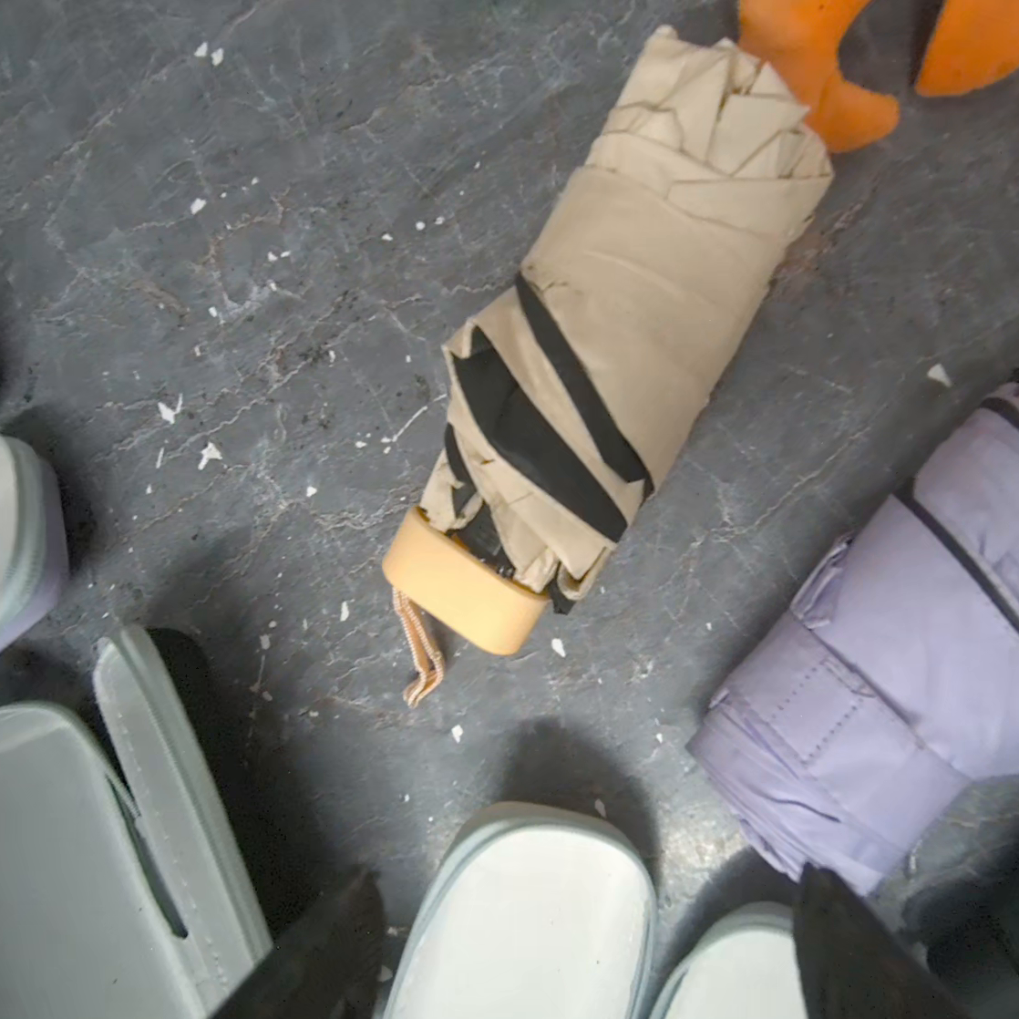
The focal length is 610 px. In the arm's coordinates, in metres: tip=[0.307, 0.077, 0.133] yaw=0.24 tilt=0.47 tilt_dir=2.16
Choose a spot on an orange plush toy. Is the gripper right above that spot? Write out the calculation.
Orange plush toy: at (858, 112)
Where the gripper would land: (661, 690)
Error right in the picture ≈ 0.059 m
Error up in the picture ≈ 0.168 m
Picture right, in the arm's axes = (cos(yaw), sin(yaw)) = (cos(0.24), sin(0.24)) = (0.971, 0.238)
Picture up, in the arm's axes = (-sin(yaw), cos(yaw)) = (-0.238, 0.971)
Move = error right · picture right + error up · picture up = 0.059 · (0.971, 0.238) + 0.168 · (-0.238, 0.971) = (0.017, 0.177) m
Target = tip + move = (0.307, 0.077) + (0.017, 0.177) = (0.324, 0.254) m
Distance to move = √(0.017² + 0.177²) = 0.178 m
Lined up (within 0.02 m)? 0.178 ≥ 0.02, so no
